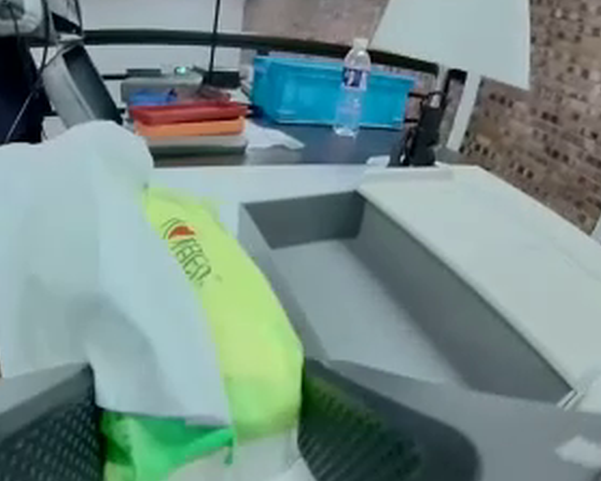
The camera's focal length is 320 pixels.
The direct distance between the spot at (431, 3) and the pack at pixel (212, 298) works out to 42.2 cm.
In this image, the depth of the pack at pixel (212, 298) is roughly 9.5 cm.
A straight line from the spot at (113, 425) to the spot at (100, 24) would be 547.1 cm long.
